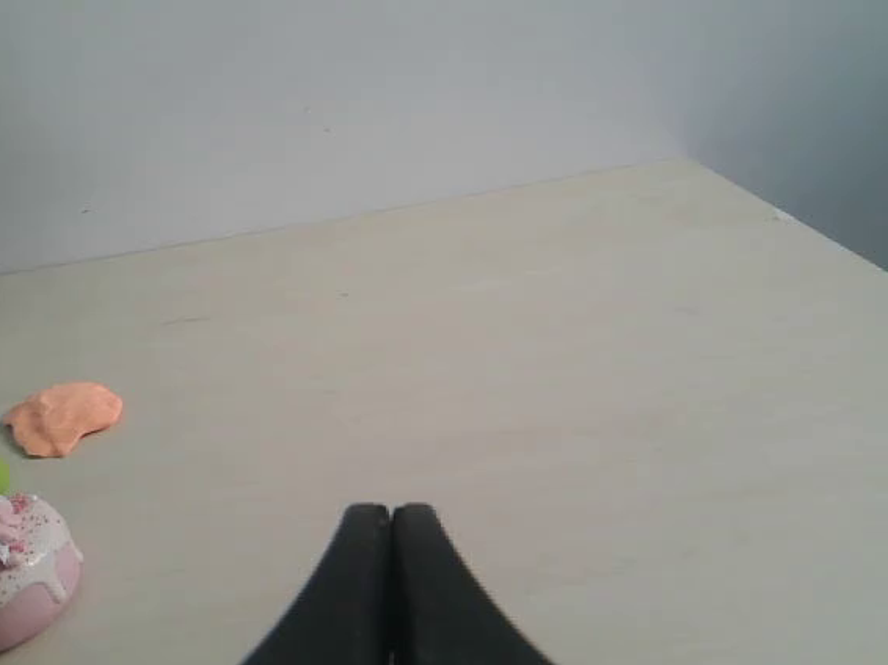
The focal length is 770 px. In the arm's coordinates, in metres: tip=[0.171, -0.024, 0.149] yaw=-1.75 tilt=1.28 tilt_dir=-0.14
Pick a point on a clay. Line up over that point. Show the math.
Clay: pixel (65, 417)
Where the gripper would land: below the picture
Gap right in the picture ~ -0.209 m
Gap up in the picture ~ 0.268 m
Picture right, in the arm's axes = (cos(yaw), sin(yaw)) = (cos(-1.75), sin(-1.75)) = (-0.178, -0.984)
Picture up, in the arm's axes = (-sin(yaw), cos(yaw)) = (0.984, -0.178)
Move = gap right * picture right + gap up * picture up = -0.209 * (-0.178, -0.984) + 0.268 * (0.984, -0.178) = (0.301, 0.158) m
New position = tip + move = (0.171, -0.024) + (0.301, 0.158) = (0.472, 0.134) m
Length of the move = sqrt(0.301**2 + 0.158**2) = 0.340 m
Lined up before moving (within 0.02 m)? 0.340 >= 0.02, so no
